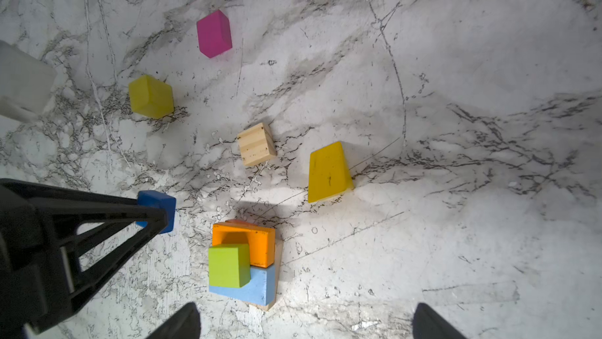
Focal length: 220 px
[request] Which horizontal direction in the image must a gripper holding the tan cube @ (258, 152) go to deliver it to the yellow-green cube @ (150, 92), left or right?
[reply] Left
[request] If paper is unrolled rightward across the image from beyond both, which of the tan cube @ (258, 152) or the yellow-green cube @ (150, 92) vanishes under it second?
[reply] The tan cube
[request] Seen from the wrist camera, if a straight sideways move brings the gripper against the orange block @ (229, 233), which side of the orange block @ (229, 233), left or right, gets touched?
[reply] Right
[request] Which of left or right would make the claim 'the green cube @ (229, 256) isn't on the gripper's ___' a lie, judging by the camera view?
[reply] Left
